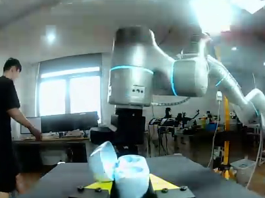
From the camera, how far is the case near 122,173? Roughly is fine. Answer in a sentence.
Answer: Relative to the camera, the case near 122,173 sits at a depth of 0.1 m.
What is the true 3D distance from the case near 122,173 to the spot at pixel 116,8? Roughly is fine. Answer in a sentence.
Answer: The Euclidean distance from the case near 122,173 to the spot at pixel 116,8 measures 2.3 m.
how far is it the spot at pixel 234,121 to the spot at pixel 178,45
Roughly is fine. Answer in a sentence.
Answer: The direct distance between the spot at pixel 234,121 and the spot at pixel 178,45 works out to 2.0 m.
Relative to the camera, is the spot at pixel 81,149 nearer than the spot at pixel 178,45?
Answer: Yes.
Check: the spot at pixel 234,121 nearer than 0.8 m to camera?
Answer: No.
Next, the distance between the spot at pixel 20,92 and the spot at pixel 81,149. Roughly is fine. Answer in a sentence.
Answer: In the real scene, the spot at pixel 20,92 and the spot at pixel 81,149 are separated by 2.0 m, point to point.
